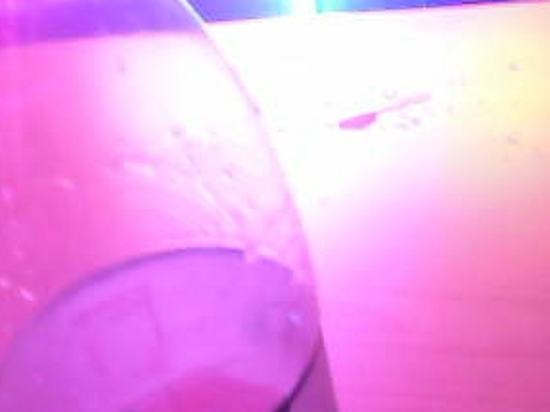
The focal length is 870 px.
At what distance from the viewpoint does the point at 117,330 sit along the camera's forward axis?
14.2 cm

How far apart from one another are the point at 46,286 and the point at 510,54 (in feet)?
1.606

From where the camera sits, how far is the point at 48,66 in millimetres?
134

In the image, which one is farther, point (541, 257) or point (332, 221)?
point (332, 221)

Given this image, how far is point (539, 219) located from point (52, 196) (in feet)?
1.035

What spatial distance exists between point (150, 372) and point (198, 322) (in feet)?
0.036

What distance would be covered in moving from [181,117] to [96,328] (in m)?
0.036

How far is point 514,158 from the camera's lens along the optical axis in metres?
0.463

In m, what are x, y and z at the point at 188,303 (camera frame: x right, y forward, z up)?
(-0.014, 0.143, -0.016)

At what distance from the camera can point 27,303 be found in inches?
5.72

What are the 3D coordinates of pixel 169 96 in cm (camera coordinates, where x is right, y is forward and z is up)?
(-1.7, 13.7, 1.7)

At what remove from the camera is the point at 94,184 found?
13.7 centimetres

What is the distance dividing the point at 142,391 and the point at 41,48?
0.187 feet

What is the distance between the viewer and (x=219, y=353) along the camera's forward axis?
146 mm

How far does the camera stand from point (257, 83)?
0.608 m

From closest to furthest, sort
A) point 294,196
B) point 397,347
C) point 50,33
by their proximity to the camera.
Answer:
1. point 50,33
2. point 397,347
3. point 294,196

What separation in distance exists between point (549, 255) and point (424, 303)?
0.062m

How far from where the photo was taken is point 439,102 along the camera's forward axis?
535 mm

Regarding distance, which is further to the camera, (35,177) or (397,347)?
(397,347)

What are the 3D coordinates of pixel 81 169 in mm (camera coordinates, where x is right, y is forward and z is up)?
(-31, 137, 6)

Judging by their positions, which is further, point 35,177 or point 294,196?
point 294,196

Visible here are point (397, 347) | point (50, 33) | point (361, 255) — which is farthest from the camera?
point (361, 255)

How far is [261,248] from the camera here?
0.150m
